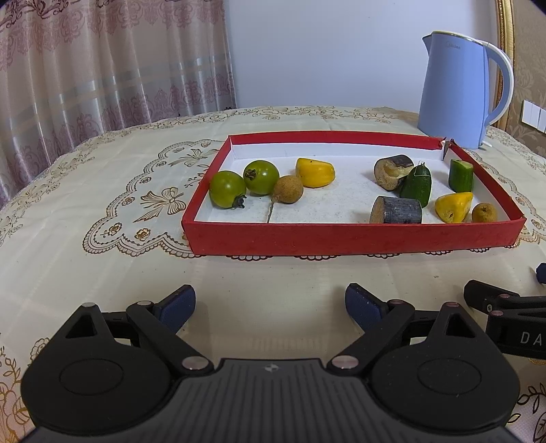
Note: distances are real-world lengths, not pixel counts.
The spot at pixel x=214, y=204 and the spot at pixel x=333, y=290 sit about 144 mm from each other.
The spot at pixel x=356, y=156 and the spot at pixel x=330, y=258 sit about 190 mm from each other.
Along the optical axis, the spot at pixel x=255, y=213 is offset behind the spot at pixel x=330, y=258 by 48 mm.
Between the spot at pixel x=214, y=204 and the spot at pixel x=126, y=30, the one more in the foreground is the spot at pixel x=214, y=204.
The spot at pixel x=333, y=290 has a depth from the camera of 164 mm.
